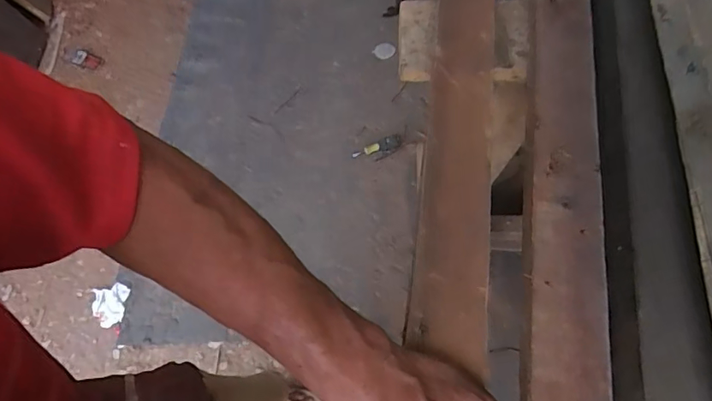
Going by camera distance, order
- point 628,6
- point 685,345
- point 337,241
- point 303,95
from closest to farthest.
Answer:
point 685,345, point 628,6, point 337,241, point 303,95

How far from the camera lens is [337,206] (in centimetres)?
132.8

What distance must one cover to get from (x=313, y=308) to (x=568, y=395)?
20.0 cm

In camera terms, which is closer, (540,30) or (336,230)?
(540,30)

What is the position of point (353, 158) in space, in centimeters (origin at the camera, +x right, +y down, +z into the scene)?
(-0.9, -12.1, 137.6)

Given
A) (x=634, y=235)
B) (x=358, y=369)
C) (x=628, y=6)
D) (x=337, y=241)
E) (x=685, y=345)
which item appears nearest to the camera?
(x=358, y=369)

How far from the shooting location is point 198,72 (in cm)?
152.5

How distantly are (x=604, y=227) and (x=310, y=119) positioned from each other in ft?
3.698

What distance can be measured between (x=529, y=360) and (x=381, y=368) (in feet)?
0.426

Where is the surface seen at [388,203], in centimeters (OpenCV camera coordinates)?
(9.1, 0.8, 132.2)

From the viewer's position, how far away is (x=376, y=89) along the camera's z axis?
147.1cm

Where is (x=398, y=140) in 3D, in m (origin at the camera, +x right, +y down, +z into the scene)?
(0.120, -0.169, 1.364)

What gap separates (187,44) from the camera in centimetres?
154.9

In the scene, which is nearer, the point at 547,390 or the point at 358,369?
the point at 358,369

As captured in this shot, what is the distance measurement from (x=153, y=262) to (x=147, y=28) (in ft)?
4.744

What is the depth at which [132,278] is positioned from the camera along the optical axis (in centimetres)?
125.1

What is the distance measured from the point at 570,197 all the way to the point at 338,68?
47.33 inches

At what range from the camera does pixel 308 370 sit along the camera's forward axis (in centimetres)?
29.2

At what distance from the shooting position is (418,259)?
378 millimetres

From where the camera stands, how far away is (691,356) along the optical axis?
32.4 centimetres

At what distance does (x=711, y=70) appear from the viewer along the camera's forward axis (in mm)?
370

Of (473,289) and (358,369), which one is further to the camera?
(473,289)

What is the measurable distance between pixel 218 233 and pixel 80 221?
0.242 feet
